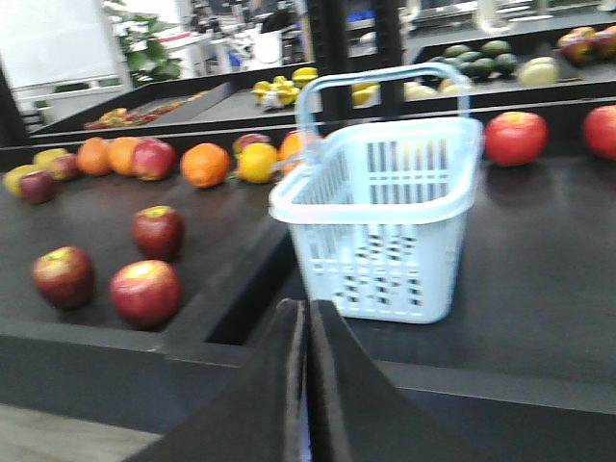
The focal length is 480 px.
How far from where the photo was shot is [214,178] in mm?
993

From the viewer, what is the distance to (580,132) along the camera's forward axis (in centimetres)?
87.3

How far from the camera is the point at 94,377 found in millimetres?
477

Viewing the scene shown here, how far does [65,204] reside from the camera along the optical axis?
3.559 ft

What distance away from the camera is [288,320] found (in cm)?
10.2

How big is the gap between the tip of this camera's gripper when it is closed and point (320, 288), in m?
0.40

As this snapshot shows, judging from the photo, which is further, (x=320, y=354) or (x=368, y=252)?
(x=368, y=252)

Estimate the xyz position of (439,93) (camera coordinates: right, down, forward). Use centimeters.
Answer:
(32.0, -29.7, 114.2)

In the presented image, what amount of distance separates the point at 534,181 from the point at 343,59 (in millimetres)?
483

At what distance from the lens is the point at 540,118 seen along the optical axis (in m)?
0.80

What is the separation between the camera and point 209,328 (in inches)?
17.84

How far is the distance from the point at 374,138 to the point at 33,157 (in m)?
1.15

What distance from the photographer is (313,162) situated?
0.58 m

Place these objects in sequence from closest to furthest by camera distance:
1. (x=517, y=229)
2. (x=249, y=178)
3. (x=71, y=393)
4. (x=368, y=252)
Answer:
(x=368, y=252) < (x=71, y=393) < (x=517, y=229) < (x=249, y=178)

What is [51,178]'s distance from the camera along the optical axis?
112.6cm

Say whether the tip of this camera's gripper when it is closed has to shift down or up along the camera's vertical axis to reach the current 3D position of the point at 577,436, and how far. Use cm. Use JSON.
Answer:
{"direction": "down", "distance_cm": 11.1}

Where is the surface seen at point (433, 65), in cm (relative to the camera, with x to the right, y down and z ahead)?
(12.5, -14.8, 46.5)

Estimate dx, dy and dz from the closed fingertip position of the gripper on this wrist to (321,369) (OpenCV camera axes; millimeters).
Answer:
(3, -2, -34)

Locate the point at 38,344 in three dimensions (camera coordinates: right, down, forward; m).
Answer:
(-0.267, 0.127, 0.482)

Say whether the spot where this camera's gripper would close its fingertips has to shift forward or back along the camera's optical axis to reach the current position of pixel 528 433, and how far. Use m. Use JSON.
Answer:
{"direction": "forward", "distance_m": 0.200}

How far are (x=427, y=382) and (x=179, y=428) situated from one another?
309mm

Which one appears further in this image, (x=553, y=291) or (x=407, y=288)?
(x=553, y=291)

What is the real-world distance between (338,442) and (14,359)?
1.840ft

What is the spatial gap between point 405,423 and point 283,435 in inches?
0.68

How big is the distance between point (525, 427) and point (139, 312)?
41.3 cm

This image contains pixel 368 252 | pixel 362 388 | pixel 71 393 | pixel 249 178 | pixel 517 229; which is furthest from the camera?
pixel 249 178

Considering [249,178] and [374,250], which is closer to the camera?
[374,250]
